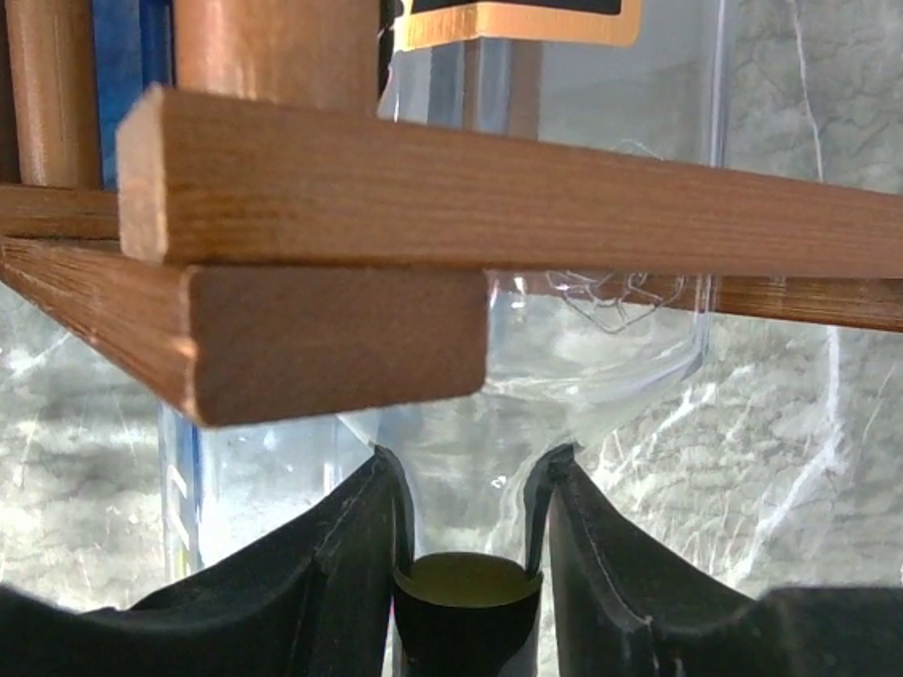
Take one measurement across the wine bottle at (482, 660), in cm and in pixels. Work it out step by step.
Actual size ≈ 2.5 cm
Endpoints: (395, 659), (535, 661)
Size in the image = √((535 - 395)² + (661 - 659)²) = 140 px
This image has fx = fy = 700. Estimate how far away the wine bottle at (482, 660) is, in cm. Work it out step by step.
Depth = focal length × actual size / size in the image = 700 × 2.5 / 140 = 12.5 cm
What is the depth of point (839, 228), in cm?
6.6
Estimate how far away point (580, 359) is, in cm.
13.9
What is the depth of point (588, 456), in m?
0.278
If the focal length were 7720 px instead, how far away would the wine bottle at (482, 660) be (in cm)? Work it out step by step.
Depth = focal length × actual size / size in the image = 7720 × 2.5 / 140 = 137.9 cm
